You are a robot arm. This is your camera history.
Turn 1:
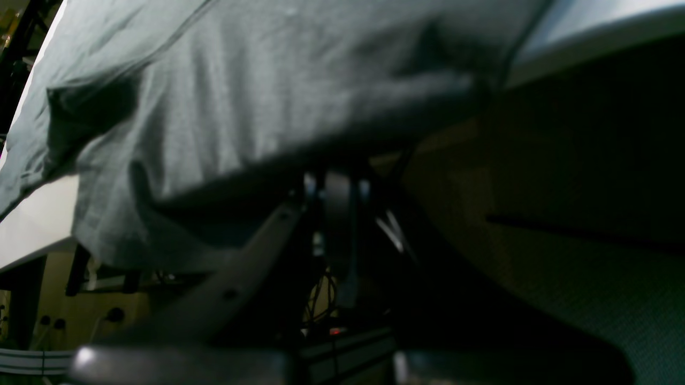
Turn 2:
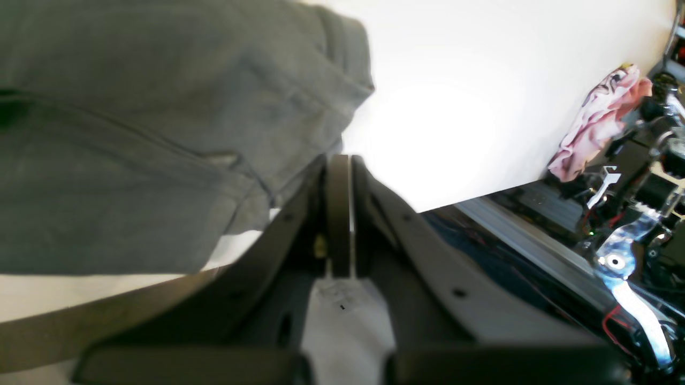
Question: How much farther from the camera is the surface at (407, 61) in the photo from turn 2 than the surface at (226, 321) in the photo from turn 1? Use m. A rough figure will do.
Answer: 0.20 m

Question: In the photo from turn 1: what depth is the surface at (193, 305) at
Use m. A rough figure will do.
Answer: Roughly 0.06 m

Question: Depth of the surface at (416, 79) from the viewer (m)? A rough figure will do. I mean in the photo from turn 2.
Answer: Roughly 0.28 m

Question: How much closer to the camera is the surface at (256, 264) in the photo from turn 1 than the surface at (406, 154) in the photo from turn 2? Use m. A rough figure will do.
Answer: 0.28 m

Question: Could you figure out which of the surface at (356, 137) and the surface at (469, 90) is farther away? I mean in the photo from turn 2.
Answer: The surface at (469, 90)

